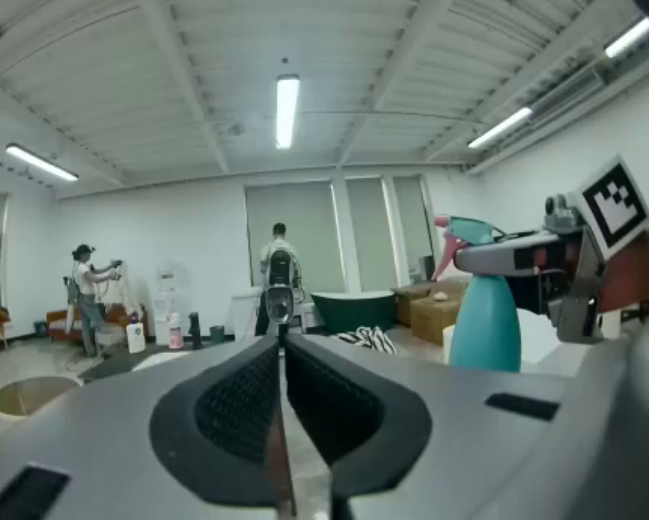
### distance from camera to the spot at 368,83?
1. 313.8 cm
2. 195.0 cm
2

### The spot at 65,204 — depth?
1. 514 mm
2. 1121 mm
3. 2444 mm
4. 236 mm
3

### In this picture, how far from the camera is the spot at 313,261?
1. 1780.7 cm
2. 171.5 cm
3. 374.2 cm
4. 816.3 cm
3

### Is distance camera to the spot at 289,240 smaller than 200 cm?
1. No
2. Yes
1

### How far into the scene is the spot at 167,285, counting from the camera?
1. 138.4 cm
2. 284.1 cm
2

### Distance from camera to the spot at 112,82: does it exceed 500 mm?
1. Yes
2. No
1

